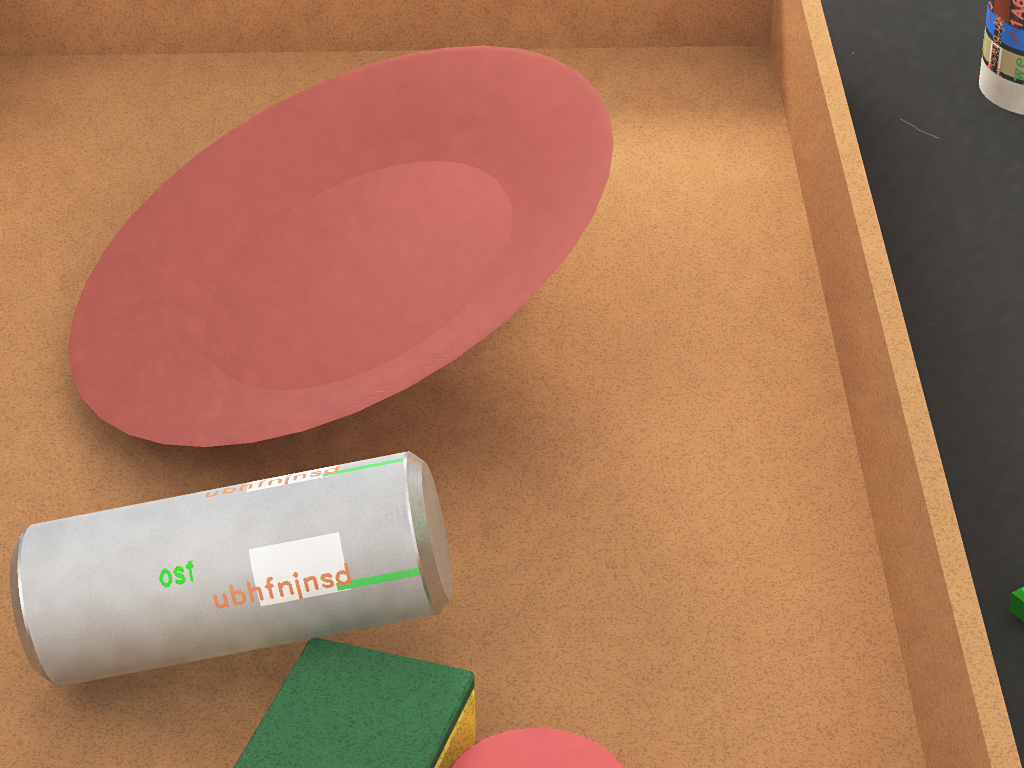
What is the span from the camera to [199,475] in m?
0.88

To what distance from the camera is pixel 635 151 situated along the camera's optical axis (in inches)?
42.18

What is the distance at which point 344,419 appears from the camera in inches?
35.71

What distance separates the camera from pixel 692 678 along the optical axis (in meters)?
0.79

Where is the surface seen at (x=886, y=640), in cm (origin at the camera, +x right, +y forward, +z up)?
(12.6, 80.2, -8.6)

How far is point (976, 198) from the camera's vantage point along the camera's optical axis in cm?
104.1

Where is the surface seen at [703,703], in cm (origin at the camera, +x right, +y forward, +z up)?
(6.2, 77.7, -10.4)

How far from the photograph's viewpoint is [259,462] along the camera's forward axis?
0.89 m

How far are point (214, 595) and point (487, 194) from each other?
0.817 ft

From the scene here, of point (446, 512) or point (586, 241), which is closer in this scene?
point (446, 512)

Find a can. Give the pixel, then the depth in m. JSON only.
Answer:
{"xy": [231, 570], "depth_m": 0.741}

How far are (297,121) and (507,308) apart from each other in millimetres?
203

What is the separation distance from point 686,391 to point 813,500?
80 millimetres

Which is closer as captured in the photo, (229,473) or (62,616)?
(62,616)

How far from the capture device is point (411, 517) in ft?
2.42

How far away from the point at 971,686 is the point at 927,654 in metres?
0.07

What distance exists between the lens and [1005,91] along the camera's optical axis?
1102 mm

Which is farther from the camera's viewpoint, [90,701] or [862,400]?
[862,400]
